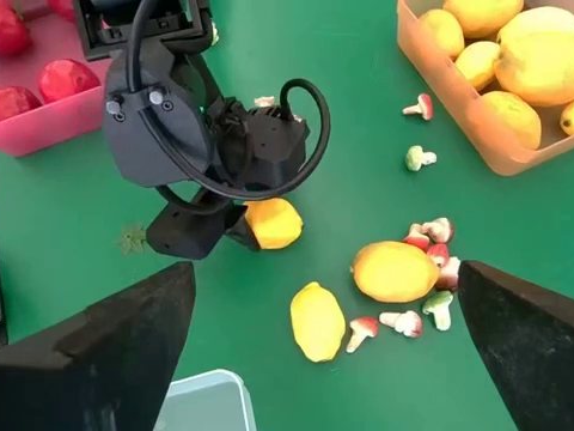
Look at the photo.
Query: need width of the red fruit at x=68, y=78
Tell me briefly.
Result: To fit around the red fruit at x=68, y=78, the fingers should spread 61 millimeters.
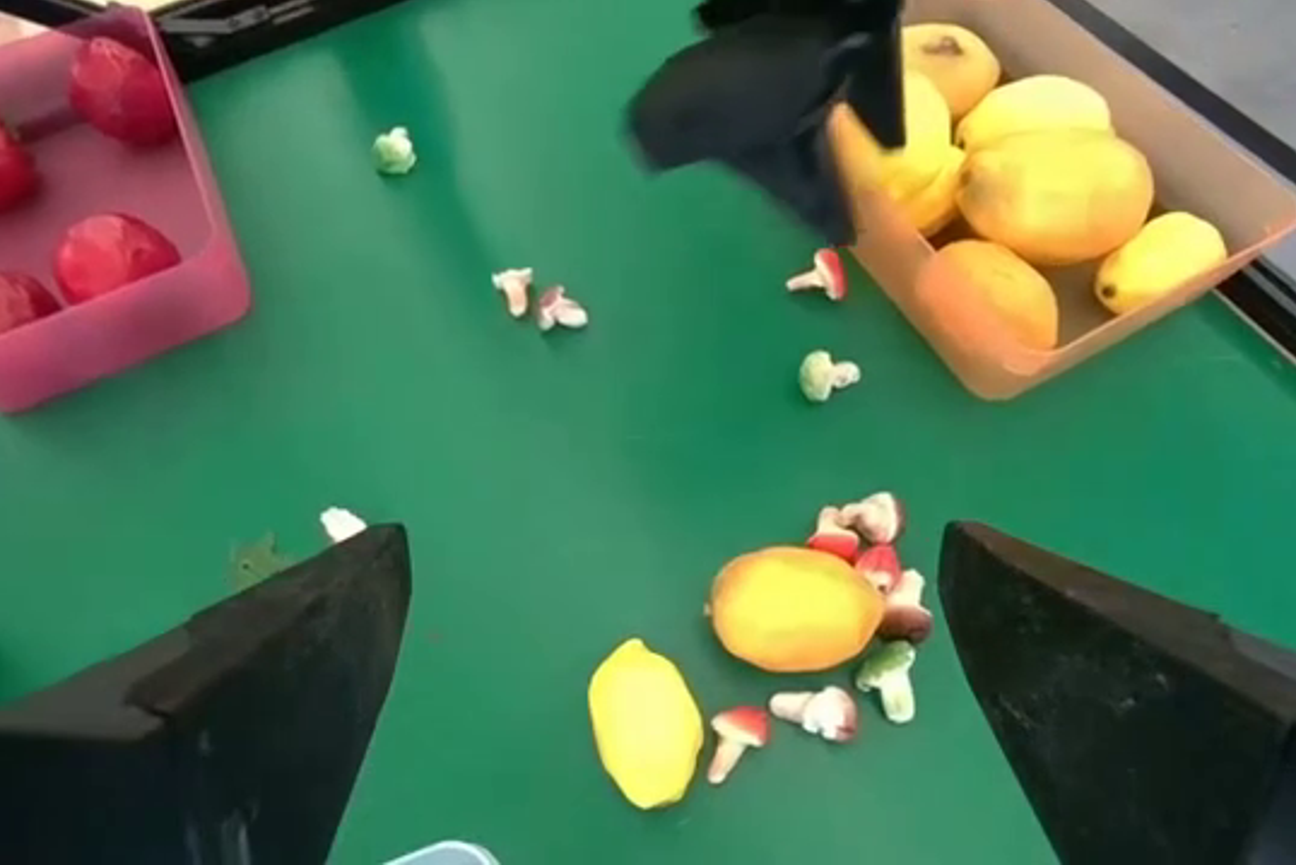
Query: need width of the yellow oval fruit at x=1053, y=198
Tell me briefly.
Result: To fit around the yellow oval fruit at x=1053, y=198, the fingers should spread 100 millimeters.
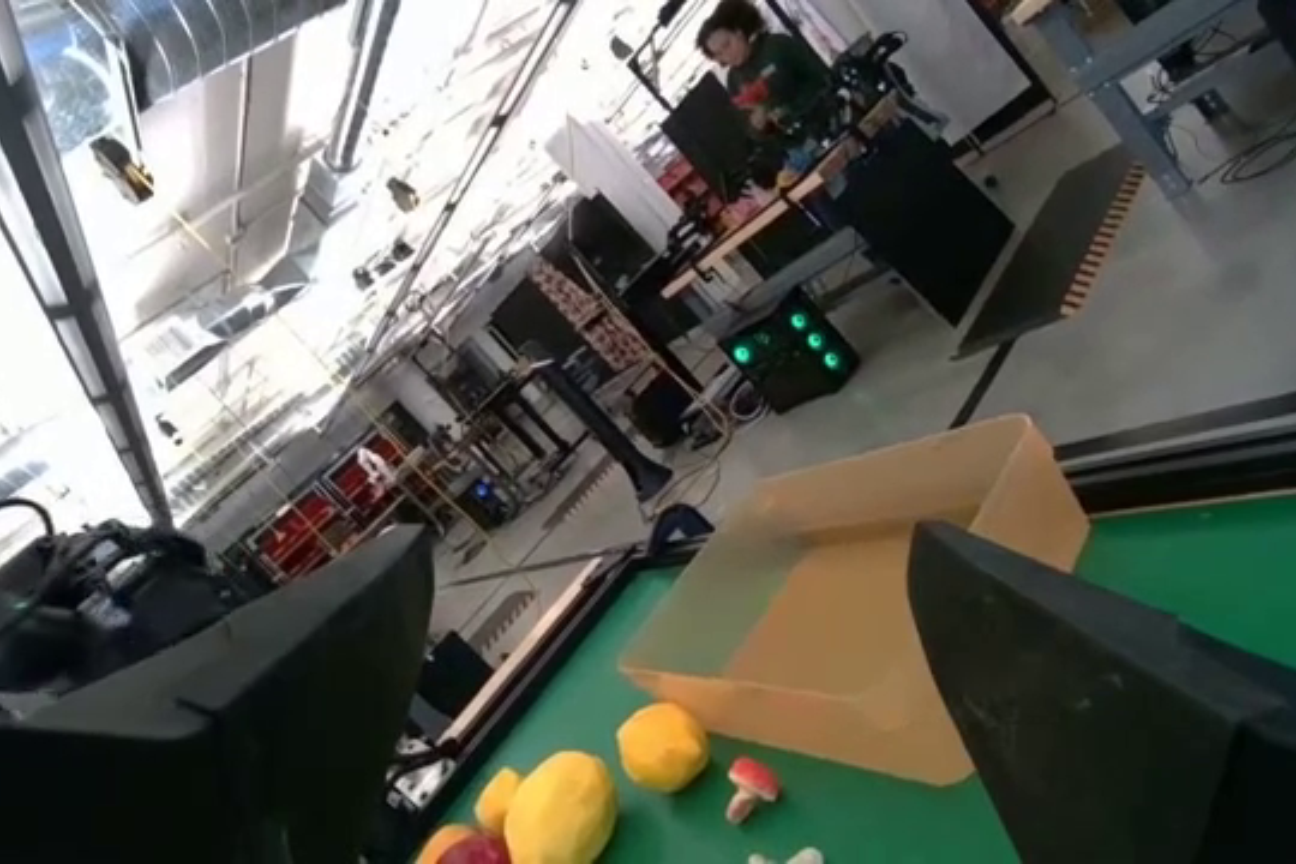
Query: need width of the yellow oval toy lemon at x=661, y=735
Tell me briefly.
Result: To fit around the yellow oval toy lemon at x=661, y=735, the fingers should spread 52 millimeters.
